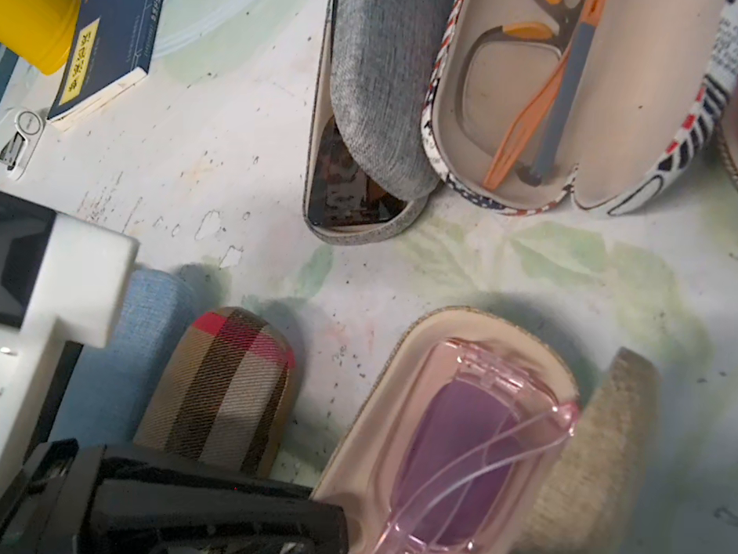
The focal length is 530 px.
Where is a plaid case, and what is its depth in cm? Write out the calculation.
Location: (222, 400)
Edges: (165, 368), (290, 409)
Span in pixels = sqrt((290 - 165)^2 + (409 - 368)^2) = 132 px
Real span: about 5.8 cm
Distance from the camera = focal length * real span / span in pixels = 530 * 5.8 / 132 = 23.3 cm
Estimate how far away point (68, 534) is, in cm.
12.5
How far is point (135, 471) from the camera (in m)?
0.159
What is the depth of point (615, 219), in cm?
18.7
